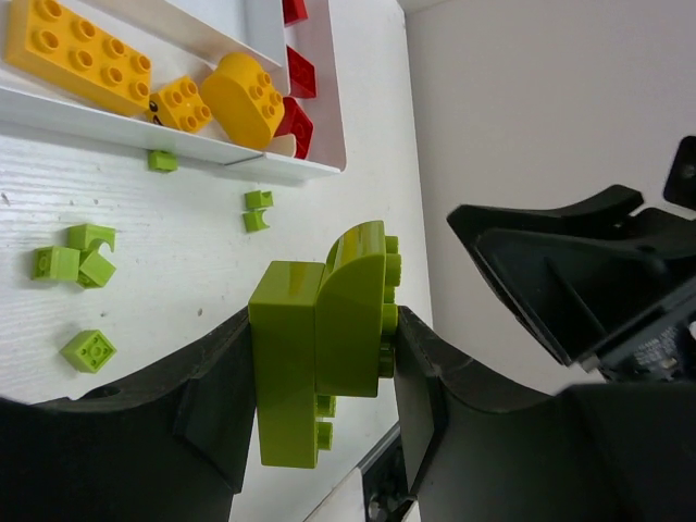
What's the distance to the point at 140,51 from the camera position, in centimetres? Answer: It's roughly 26.3 cm from the lens.
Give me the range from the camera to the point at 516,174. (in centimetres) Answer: It's about 76.2 cm away.
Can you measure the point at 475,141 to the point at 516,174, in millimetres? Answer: 97 mm or so.
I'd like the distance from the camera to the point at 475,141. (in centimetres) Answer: About 79.1 cm from the camera.
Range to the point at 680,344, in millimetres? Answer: About 229 mm.
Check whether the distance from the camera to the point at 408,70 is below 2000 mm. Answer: yes
